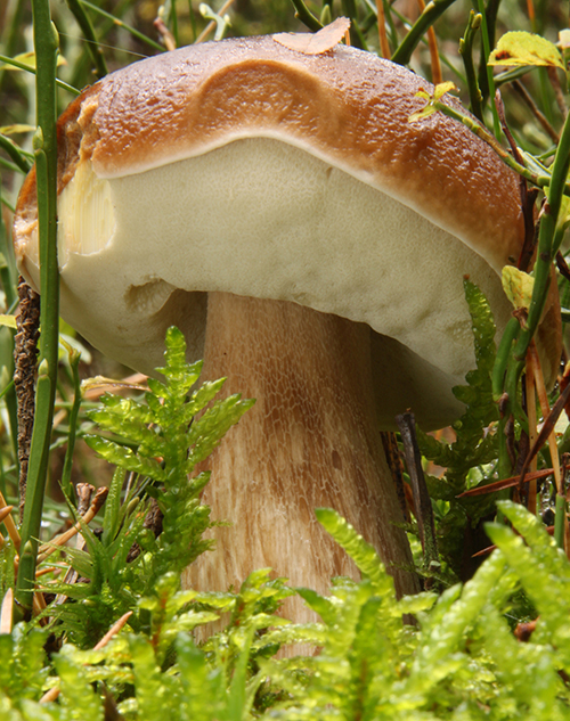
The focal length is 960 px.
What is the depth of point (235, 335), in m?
0.169
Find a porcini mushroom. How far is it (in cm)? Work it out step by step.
Pixel: (284, 273)
Edges: (202, 46), (402, 592)
Span in the image = √((402 − 202)² + (592 − 46)²) = 581 px
Physical span ≈ 9.0 cm
Depth = focal length × physical span / span in the image = 960 × 9.0 / 581 = 14.9 cm
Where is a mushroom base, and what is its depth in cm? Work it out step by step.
Pixel: (296, 450)
Edges: (281, 302), (312, 619)
Span in the image = √((312 − 281)² + (619 − 302)²) = 319 px
Physical span ≈ 5.3 cm
Depth = focal length × physical span / span in the image = 960 × 5.3 / 319 = 15.9 cm
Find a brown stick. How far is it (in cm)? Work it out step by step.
Pixel: (25, 376)
Edges: (21, 517), (23, 278)
Span in the image = √((23 − 21)² + (517 − 278)²) = 239 px
Physical span ≈ 4.0 cm
Depth = focal length × physical span / span in the image = 960 × 4.0 / 239 = 16.1 cm
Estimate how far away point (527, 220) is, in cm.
14.5
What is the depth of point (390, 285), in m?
0.150
